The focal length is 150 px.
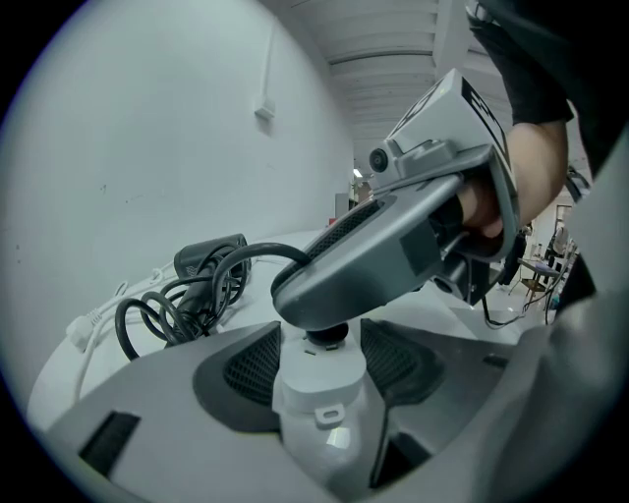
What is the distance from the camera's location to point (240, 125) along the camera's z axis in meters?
0.41

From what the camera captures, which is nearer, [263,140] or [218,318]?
[218,318]

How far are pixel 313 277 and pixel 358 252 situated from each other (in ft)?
0.08

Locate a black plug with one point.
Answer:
[325,336]

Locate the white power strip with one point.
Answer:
(81,332)

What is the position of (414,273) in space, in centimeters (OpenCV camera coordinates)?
(4.6, 1.1, 6.2)

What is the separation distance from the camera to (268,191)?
618 millimetres

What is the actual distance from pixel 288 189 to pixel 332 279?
0.78 meters

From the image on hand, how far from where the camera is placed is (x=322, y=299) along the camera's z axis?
2.73 inches

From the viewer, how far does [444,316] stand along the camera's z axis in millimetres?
134

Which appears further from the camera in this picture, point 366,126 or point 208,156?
point 366,126

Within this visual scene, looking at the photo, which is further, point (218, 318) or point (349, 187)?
point (349, 187)

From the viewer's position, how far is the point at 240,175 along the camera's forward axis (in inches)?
18.59

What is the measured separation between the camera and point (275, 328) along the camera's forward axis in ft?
0.22

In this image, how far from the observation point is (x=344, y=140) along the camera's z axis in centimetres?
158.3

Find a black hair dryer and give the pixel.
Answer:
(205, 255)

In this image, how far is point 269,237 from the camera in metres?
0.65

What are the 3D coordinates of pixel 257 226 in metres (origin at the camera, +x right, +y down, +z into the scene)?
(-0.242, -0.103, 0.591)

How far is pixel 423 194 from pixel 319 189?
1.13 metres

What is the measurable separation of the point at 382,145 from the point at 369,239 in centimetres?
10.1
